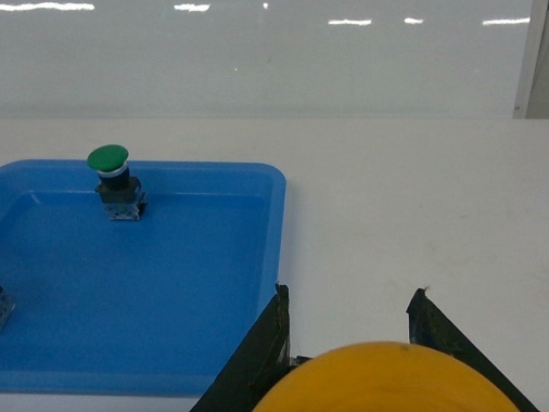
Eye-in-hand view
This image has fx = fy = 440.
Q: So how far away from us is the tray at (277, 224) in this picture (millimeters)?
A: 413 mm.
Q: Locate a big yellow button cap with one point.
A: (388, 410)
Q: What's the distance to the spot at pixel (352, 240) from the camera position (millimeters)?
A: 437 mm.
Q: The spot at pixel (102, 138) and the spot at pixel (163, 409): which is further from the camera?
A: The spot at pixel (102, 138).
